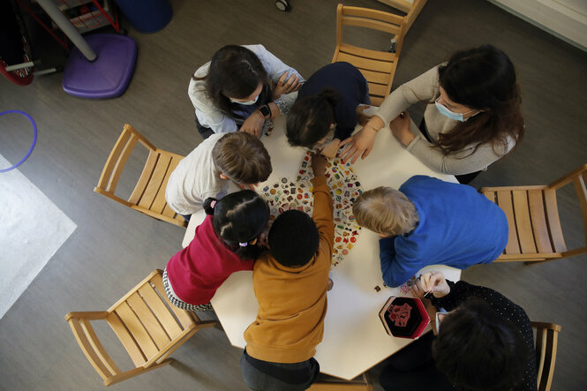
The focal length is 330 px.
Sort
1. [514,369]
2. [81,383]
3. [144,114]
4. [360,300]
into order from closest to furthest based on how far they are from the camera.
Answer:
[514,369] < [360,300] < [81,383] < [144,114]

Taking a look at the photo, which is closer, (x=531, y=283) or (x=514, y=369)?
(x=514, y=369)

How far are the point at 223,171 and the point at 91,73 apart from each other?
79.5 inches

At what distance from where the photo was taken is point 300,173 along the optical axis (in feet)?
4.99

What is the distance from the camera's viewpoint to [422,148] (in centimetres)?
147

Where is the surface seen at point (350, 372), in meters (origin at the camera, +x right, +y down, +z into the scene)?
(0.23, 0.70, 1.30)

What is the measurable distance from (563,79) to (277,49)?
7.02ft

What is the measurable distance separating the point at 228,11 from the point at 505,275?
9.34ft

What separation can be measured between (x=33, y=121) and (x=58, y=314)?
4.91 feet

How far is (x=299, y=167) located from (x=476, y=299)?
907mm

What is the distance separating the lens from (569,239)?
82.8 inches

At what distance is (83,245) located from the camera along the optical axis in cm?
229

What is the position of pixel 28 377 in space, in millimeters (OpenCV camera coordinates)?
(-1675, 1150, 2064)

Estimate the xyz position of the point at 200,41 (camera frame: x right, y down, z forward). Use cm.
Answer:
(-75, -125, 264)

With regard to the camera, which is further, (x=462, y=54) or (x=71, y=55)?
(x=71, y=55)

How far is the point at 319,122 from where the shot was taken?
1271 millimetres

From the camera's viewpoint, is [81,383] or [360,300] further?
[81,383]

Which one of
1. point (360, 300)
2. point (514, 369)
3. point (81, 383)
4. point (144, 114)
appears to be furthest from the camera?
point (144, 114)

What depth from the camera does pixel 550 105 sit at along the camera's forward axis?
235 centimetres

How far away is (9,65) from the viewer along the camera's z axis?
2.37 metres

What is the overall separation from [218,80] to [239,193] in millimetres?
483

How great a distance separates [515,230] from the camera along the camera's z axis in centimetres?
172

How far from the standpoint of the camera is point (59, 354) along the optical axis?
6.89 ft
